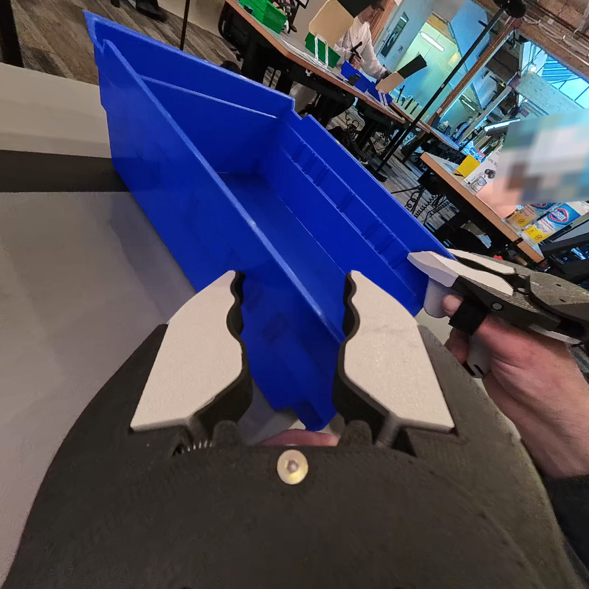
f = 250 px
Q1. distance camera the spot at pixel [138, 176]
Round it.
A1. I'd estimate 20 cm.

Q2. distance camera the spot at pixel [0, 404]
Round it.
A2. I'd estimate 12 cm.

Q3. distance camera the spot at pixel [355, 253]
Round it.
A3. I'd estimate 30 cm.

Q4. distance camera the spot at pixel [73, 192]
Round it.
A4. I'd estimate 20 cm.

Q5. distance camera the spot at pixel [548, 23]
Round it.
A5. I'd estimate 462 cm.

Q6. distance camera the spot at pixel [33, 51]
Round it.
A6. I'd estimate 144 cm.

